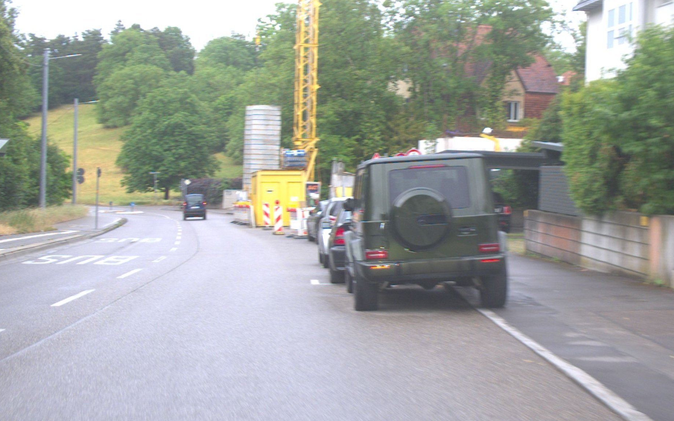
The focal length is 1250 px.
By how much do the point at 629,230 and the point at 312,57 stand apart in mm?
53156

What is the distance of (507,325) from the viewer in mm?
14250

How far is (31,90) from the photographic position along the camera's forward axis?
259ft

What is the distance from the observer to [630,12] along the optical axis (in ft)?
136

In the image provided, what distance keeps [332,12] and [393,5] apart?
4.11 meters

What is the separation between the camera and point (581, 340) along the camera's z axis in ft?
41.9

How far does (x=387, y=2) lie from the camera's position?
76815 millimetres

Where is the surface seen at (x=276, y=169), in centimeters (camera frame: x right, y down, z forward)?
(-347, -235, 7117)

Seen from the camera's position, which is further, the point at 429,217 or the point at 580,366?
the point at 429,217

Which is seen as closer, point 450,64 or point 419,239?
point 419,239

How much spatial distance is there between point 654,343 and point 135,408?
18.5 ft

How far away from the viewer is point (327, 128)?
7707 centimetres

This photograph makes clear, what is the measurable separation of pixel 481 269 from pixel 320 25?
58.6 metres

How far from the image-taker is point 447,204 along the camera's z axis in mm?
15069

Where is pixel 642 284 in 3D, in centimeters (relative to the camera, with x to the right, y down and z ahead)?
(462, 112, 1897)

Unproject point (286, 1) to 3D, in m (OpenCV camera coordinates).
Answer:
(-3.20, -13.17, 79.13)

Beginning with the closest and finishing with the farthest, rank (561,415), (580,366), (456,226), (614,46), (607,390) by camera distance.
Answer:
(561,415) < (607,390) < (580,366) < (456,226) < (614,46)

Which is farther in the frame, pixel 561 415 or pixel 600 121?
pixel 600 121

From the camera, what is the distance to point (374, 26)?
254 ft

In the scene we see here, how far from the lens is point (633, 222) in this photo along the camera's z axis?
2048 cm

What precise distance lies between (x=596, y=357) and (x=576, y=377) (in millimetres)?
1195

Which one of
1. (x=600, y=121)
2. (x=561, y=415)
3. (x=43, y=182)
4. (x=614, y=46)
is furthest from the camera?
(x=43, y=182)

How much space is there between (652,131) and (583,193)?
4.84 metres
